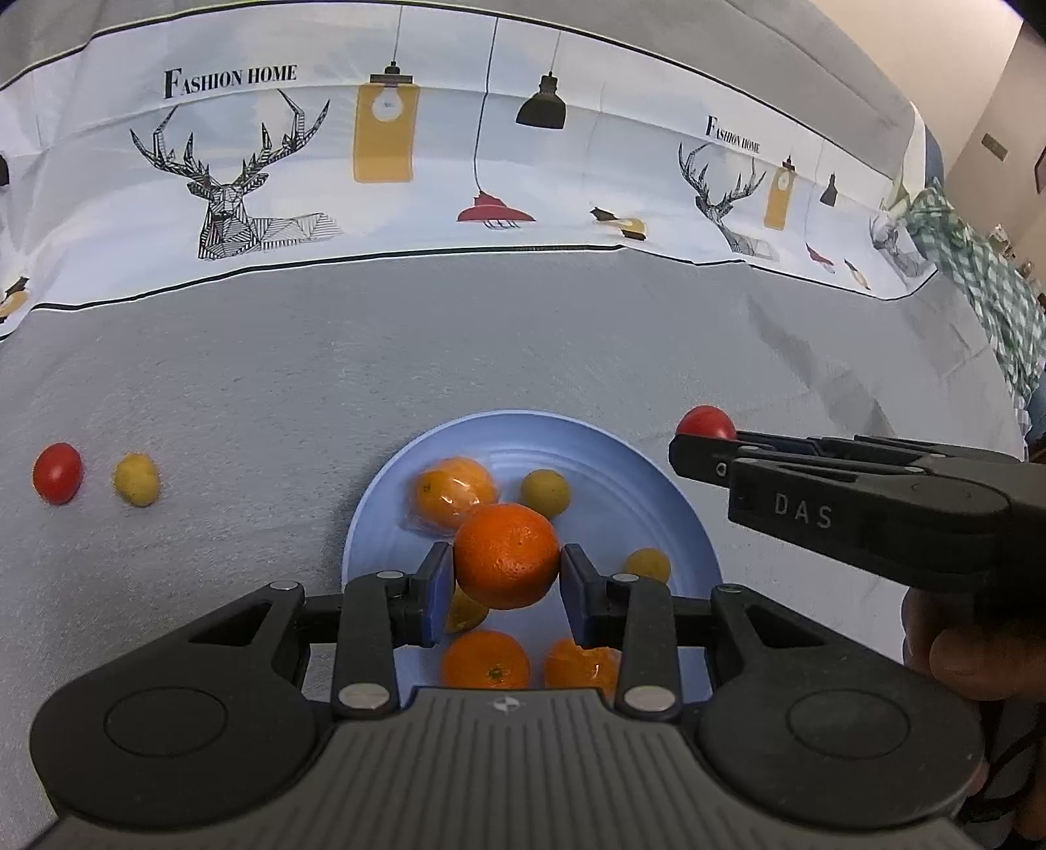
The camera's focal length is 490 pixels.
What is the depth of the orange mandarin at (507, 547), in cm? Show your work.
Physical span ~ 3.4 cm
Opposite edges: (507, 503), (507, 609)
Span in pixels = 609 - 503 = 106 px
Distance from the camera = focal length * physical span / span in pixels = 490 * 3.4 / 106 = 15.7 cm
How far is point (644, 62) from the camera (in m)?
0.423
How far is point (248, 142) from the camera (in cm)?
34.5
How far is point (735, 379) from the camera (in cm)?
39.7
